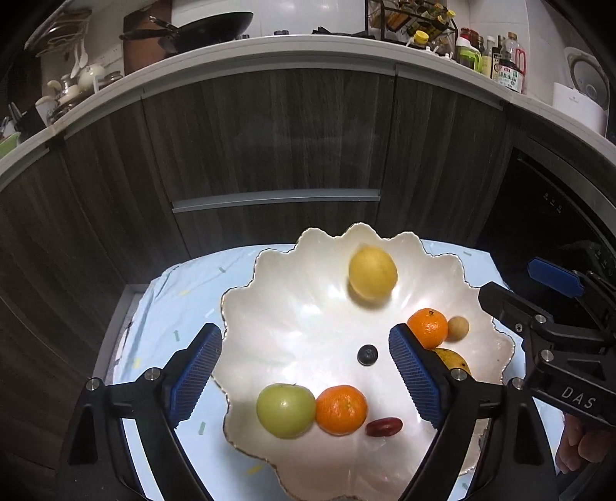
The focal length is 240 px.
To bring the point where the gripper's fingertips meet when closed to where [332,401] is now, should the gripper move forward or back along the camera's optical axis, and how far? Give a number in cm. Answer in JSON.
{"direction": "forward", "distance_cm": 3.3}

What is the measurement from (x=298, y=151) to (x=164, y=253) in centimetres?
54.4

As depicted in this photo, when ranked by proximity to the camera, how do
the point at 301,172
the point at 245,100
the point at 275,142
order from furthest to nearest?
the point at 301,172
the point at 275,142
the point at 245,100

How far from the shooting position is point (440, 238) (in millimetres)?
719

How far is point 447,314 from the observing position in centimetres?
23.4

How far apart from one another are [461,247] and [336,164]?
1.142ft

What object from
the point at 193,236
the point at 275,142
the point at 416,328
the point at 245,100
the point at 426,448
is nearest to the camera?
the point at 426,448

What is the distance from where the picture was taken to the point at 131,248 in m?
0.67

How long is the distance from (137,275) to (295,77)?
2.816 feet

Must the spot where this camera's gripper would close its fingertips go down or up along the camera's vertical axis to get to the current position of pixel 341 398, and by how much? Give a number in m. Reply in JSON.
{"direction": "down", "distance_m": 0.073}

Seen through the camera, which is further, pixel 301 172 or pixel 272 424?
pixel 301 172

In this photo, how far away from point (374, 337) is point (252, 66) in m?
0.53

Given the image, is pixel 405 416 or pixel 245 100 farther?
pixel 245 100

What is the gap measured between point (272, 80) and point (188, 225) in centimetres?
45.4

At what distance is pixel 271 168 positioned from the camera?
1.761 ft

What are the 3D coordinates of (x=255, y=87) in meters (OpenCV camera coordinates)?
(-0.105, -0.368, 0.392)

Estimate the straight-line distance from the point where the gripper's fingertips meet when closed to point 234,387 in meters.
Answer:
0.09

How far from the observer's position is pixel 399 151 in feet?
1.68

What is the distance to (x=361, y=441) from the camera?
0.16m

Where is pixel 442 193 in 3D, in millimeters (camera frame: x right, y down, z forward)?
(404, -203, 594)

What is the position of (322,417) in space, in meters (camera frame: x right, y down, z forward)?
(0.013, 0.122, 0.158)

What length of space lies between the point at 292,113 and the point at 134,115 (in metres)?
0.39

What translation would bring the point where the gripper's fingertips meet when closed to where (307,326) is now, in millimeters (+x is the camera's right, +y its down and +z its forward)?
(2, 35, 121)

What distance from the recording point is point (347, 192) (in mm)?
593

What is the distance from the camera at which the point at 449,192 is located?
59.1cm

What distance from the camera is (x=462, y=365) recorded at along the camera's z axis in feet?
0.55

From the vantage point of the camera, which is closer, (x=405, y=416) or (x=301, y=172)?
(x=405, y=416)
